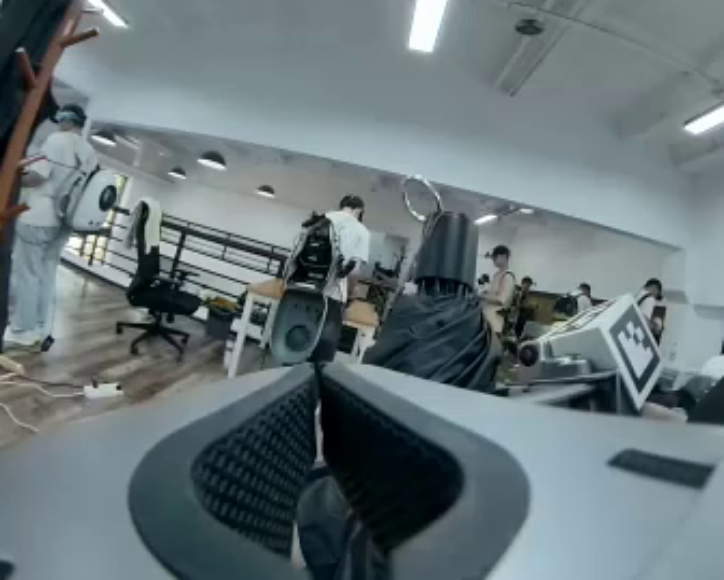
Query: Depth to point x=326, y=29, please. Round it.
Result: 279 cm
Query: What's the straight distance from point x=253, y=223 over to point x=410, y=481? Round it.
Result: 486 cm
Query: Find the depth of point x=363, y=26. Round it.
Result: 271 cm
